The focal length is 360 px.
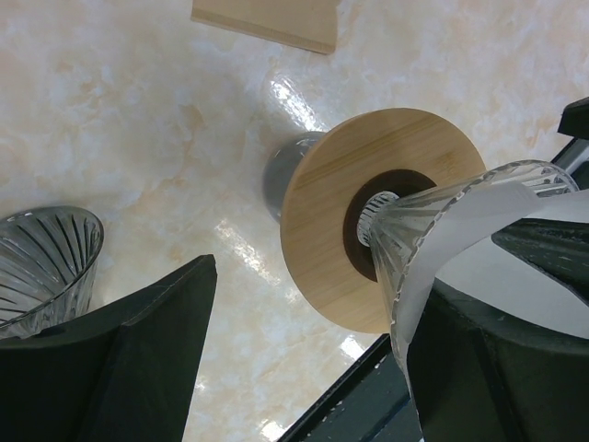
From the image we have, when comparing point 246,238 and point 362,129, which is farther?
point 246,238

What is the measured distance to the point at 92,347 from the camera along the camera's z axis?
0.214ft

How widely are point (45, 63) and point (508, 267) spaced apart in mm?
308

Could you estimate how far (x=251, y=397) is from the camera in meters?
0.347

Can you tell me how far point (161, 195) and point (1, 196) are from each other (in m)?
0.110

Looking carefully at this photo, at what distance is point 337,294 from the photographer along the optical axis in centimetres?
18.6

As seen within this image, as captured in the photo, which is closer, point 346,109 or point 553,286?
point 553,286

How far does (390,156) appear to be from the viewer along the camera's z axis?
0.177 m

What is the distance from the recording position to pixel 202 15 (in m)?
0.269

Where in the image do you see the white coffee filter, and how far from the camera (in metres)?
(460, 225), 0.108 metres

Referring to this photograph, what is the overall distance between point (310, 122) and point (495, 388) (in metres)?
0.268

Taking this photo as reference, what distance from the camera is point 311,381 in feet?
1.187

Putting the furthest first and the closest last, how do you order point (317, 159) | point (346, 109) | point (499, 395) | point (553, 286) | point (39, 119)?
point (346, 109) > point (39, 119) > point (317, 159) > point (553, 286) > point (499, 395)

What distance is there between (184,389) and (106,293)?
217 millimetres

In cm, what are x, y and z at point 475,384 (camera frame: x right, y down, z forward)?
(3.8, 3.5, 7.6)

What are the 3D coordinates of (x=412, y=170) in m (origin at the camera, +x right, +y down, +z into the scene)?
(0.057, -0.026, 0.182)

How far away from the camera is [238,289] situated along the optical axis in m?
0.322

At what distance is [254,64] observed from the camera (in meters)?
0.286
